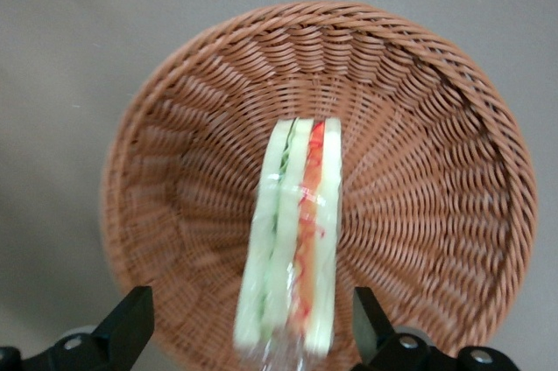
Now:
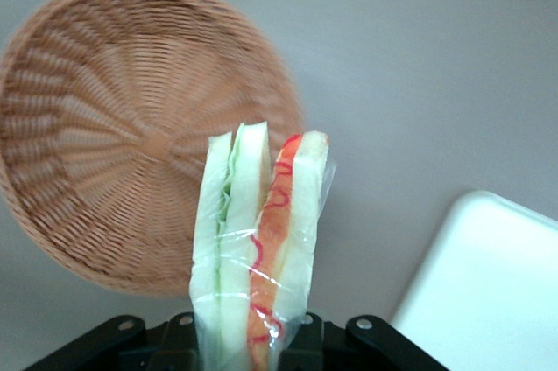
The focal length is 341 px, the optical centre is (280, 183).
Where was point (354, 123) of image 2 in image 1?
[546, 277]
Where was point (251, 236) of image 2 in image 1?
moved
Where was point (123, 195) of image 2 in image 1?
[236, 255]
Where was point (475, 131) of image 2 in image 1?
out of view
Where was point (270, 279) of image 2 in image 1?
moved
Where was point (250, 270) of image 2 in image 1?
moved
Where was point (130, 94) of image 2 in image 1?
hidden
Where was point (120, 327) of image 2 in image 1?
on the gripper
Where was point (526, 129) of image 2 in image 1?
out of view
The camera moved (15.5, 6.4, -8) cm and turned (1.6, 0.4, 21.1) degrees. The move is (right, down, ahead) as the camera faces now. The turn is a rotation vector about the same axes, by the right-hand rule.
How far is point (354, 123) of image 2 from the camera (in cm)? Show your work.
Same point in image 1: (546, 277)
Lens distortion: small
With the camera's turn undone = (546, 277) rotated by (-1.6, -0.4, -21.1) degrees = (561, 185)
Disparity in x = 561 − 354 = 207 px
Pixels from centre = 561 − 280 = 281 px
Depth = (focal length × move right − pixels from centre × move ahead) / disparity = (341 × 15.5 − 281 × (-8)) / 207 = (5285.5 − (-2248)) / 207 = 7533.5 / 207 = 36.4 cm
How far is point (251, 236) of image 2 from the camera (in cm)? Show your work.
Same point in image 1: it moved, so can't triangulate
Depth ≈ 11.3 cm
